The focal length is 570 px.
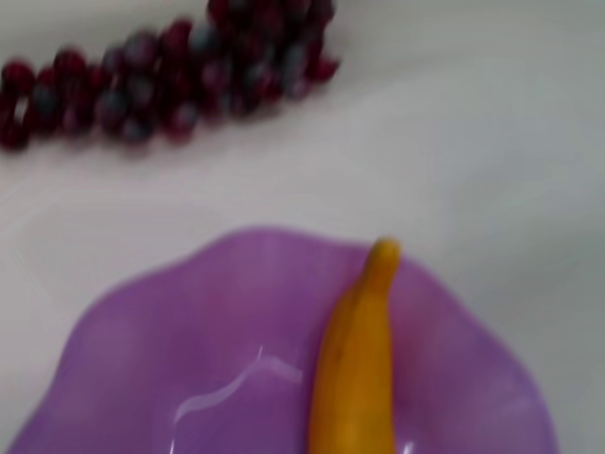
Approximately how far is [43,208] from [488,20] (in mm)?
369

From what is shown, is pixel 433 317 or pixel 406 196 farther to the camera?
pixel 406 196

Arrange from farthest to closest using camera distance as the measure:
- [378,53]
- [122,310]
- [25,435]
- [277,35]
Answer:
1. [378,53]
2. [277,35]
3. [122,310]
4. [25,435]

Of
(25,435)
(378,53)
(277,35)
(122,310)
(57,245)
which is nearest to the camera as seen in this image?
(25,435)

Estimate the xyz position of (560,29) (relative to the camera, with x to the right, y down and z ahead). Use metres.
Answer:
(0.209, -0.166, 0.482)

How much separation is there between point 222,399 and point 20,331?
0.362ft

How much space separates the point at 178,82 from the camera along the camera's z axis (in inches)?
13.64

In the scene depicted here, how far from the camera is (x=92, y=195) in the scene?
1.120 ft

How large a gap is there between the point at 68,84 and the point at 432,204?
23.4cm

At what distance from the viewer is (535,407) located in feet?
0.832

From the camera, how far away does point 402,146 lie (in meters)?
0.395

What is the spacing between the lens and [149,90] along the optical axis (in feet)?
1.116

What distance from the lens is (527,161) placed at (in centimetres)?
40.4

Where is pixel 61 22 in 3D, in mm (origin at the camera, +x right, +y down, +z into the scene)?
(-174, -145, 407)

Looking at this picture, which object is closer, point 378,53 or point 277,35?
point 277,35

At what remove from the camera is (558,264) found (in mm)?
363

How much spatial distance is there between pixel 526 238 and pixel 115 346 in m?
0.257

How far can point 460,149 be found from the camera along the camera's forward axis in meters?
0.400

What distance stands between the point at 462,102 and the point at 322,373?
0.247 meters

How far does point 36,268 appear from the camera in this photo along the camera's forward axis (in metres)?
0.313

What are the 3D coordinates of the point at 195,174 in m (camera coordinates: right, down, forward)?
(-0.071, -0.034, 0.359)

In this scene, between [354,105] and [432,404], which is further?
[354,105]

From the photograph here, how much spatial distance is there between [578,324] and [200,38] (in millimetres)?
279
